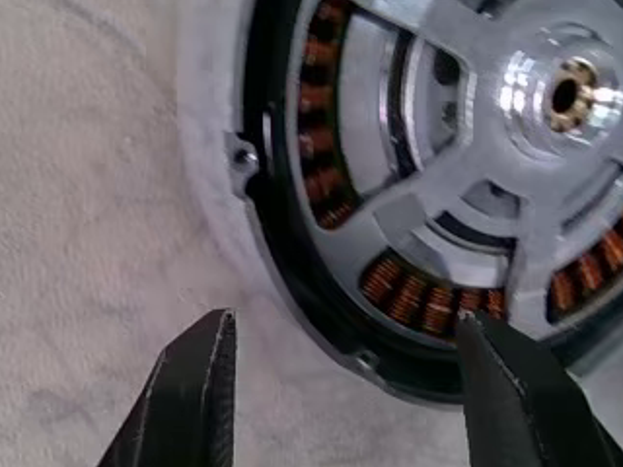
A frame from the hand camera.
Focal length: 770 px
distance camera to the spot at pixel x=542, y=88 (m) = 0.122
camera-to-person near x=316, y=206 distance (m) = Not in view
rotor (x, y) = x=534, y=102
